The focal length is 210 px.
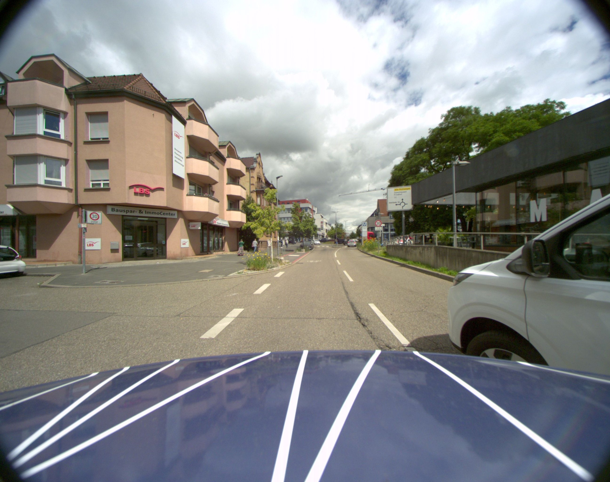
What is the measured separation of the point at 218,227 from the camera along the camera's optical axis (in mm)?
21408

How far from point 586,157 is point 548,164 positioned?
877 mm

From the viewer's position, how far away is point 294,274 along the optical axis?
1072cm

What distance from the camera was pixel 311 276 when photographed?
10.2 m

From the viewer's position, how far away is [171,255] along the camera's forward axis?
1505 centimetres

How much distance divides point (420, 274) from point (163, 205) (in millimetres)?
15040

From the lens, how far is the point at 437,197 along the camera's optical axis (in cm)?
1258

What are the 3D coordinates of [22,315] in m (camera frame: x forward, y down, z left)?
(5.23, 1.77, 6.92)

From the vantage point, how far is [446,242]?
43.6ft

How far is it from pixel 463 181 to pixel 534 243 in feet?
13.2

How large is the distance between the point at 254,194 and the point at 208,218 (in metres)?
12.7

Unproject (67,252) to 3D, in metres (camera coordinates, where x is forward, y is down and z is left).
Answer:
(12.80, 0.52, 14.25)

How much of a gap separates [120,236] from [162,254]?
152 inches

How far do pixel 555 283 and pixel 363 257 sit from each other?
58.6 feet

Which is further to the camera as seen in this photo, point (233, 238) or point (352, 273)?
point (233, 238)

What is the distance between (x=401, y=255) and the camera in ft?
48.3

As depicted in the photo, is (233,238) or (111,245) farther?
(233,238)

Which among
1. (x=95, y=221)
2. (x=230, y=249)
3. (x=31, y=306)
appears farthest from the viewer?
(x=230, y=249)

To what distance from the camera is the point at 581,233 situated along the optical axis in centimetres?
770

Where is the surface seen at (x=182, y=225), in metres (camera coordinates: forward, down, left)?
(15.66, -1.30, 9.06)

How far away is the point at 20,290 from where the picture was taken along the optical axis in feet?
25.5

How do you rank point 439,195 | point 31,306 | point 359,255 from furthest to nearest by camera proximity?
point 359,255
point 439,195
point 31,306
